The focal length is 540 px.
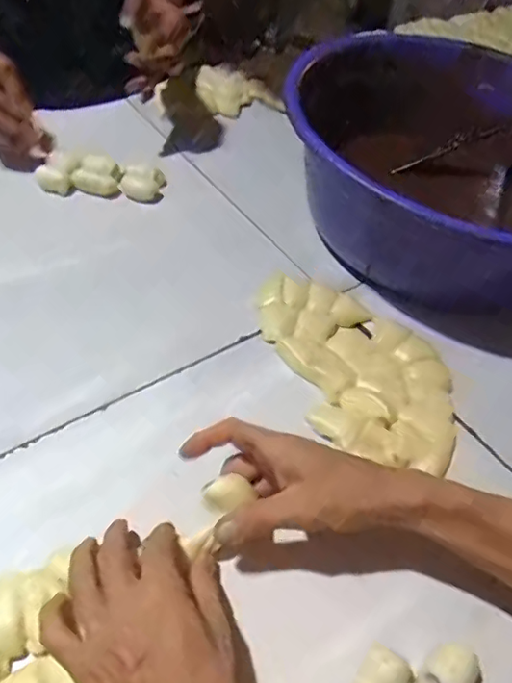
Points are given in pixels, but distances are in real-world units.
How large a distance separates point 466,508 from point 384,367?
7.91 inches

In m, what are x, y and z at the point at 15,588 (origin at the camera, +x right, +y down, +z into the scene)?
(-0.160, 0.164, 0.360)

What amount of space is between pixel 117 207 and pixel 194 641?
1.690ft

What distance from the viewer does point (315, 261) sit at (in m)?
0.812

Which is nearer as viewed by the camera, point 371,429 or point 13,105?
point 371,429

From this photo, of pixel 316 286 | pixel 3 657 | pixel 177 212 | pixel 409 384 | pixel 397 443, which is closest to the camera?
pixel 3 657

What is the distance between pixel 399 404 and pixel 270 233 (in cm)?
39.1

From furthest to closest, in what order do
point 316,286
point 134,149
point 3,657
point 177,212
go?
point 134,149, point 177,212, point 316,286, point 3,657

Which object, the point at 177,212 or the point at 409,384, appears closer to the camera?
the point at 409,384

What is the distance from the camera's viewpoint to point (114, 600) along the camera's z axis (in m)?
0.320

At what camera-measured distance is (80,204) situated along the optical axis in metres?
0.668

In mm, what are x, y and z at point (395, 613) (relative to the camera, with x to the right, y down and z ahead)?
(103, 201, 401)

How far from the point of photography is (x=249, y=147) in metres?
0.812

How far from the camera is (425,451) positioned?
0.463 meters

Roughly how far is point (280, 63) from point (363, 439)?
2.186ft

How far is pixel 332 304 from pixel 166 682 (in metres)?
0.391

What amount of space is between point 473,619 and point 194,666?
21.6 cm

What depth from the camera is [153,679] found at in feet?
0.949

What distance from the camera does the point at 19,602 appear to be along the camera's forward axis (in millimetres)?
353

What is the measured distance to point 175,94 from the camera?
0.795 metres

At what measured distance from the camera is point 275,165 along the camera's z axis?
0.813 meters

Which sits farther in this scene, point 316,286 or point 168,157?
point 168,157

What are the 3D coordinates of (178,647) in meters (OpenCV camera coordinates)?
(-0.042, 0.168, 0.297)
